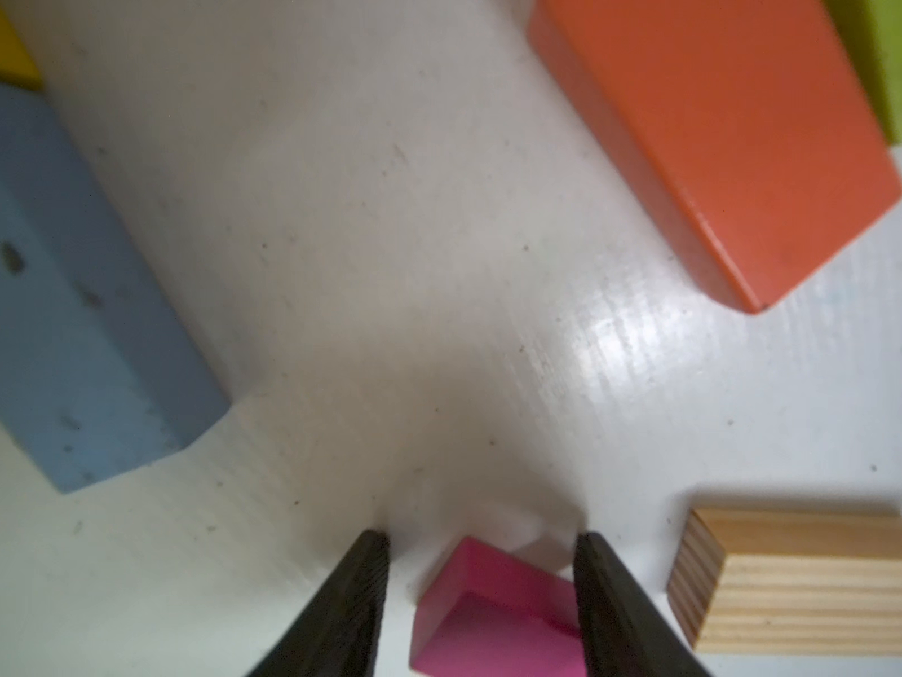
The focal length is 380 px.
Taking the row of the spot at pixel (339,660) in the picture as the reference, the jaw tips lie above it.
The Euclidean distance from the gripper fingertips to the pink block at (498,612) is 1.3 cm.
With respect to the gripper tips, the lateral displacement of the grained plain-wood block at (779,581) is 6.9 cm right.
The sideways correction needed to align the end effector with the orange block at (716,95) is 3.3 cm right.
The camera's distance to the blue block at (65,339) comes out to 6.1 cm.
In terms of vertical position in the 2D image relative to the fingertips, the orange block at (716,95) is further up.
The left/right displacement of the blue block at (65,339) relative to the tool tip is 6.8 cm left.
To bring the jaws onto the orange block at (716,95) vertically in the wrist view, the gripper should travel 9.3 cm up.
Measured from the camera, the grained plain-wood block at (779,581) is 8.8 cm away.
